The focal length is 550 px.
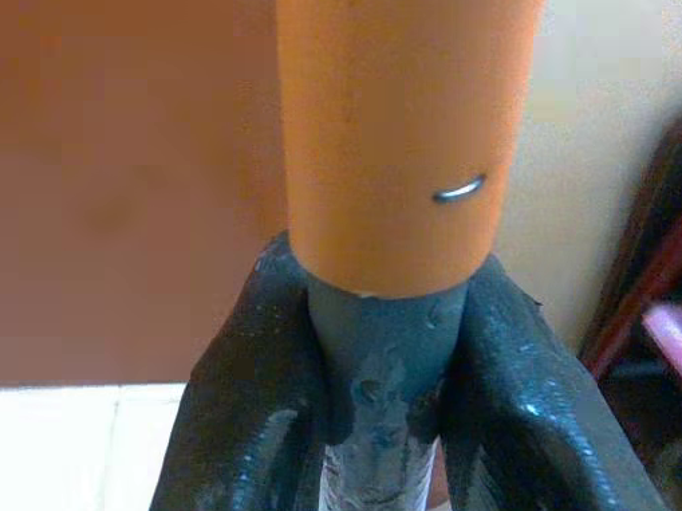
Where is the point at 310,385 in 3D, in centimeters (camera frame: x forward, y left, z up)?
(6.5, 0.4, -1.5)

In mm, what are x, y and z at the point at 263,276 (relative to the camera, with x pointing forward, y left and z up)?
(74, 11, -3)

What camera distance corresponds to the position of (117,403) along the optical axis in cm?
89.2

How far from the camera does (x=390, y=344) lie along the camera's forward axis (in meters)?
0.07

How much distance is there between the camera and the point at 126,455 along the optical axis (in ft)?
2.77

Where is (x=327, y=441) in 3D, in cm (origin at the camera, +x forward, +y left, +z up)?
(7.9, 0.2, -2.6)

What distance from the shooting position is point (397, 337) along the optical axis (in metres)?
0.07

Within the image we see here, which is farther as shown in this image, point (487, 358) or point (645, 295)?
point (645, 295)

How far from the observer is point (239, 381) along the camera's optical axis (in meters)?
0.06

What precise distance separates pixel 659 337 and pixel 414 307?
36.20 inches

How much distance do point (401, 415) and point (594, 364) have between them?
1.00 metres

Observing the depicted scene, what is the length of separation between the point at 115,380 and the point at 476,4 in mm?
1049

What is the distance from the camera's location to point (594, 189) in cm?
91.0

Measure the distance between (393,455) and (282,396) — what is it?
0.03m

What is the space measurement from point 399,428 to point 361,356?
1.5 cm

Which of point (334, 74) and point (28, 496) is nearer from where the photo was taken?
point (334, 74)

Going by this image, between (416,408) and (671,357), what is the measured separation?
0.90 metres

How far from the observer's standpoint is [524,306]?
6.9 cm

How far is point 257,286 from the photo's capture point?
7.3 centimetres

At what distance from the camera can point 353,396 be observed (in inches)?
2.86
